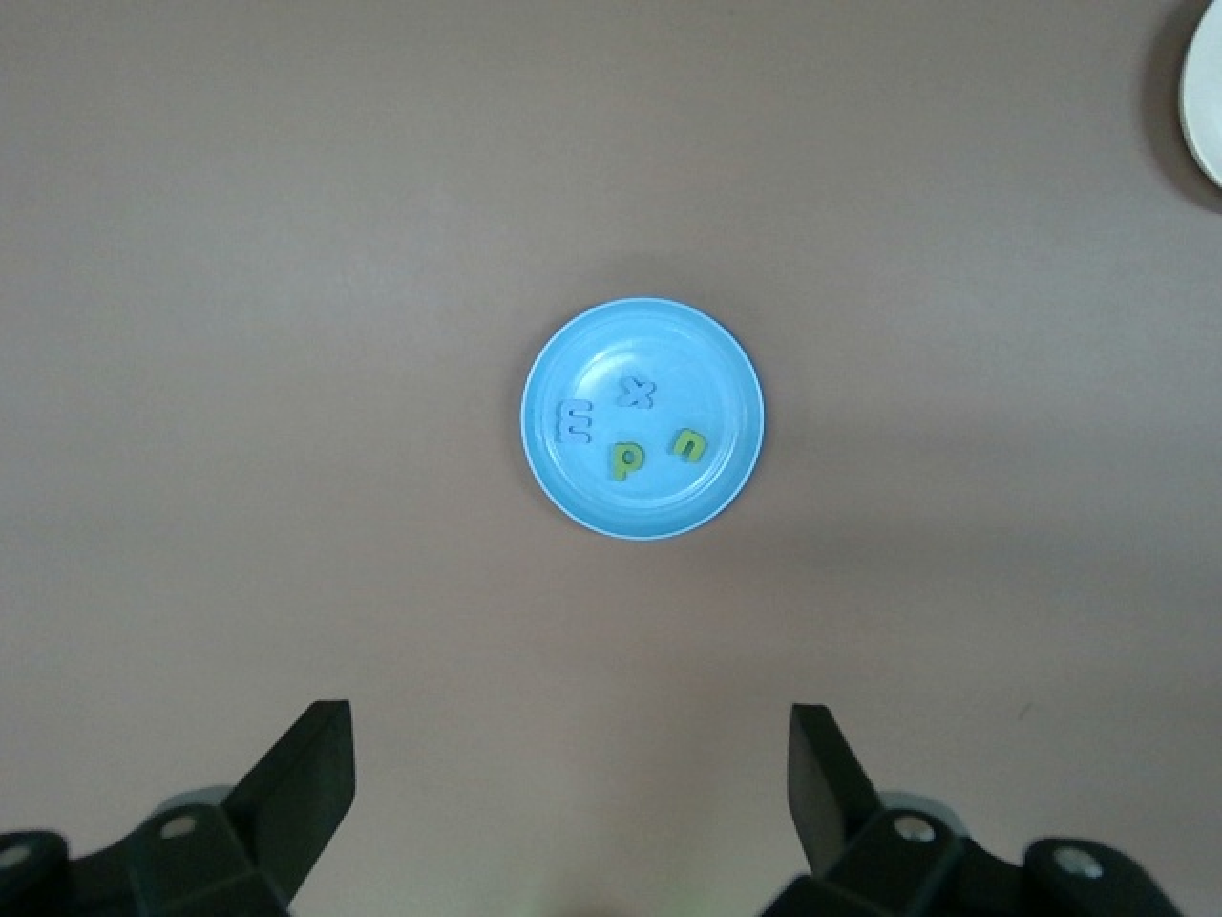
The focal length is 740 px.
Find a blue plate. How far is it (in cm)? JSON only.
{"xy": [726, 354], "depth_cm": 60.7}
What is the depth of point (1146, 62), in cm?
58.5
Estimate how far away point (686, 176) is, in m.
0.602
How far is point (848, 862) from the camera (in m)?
0.100
